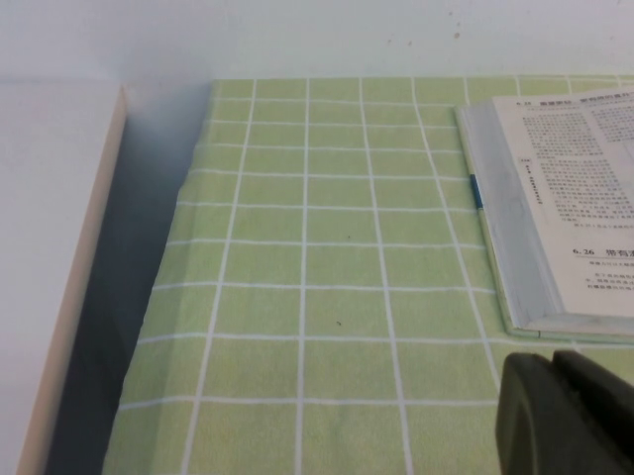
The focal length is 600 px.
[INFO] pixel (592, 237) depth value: 0.37 metres
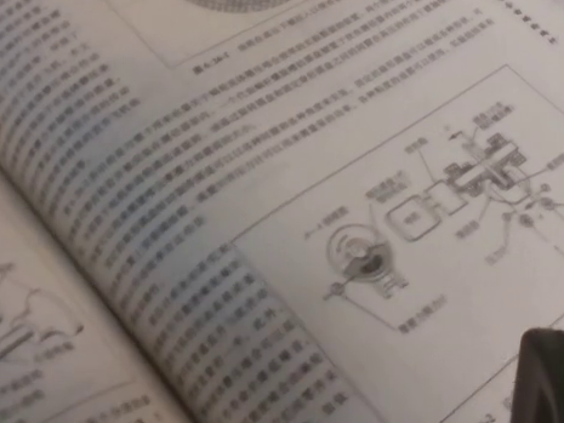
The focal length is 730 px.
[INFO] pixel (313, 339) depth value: 0.19 metres
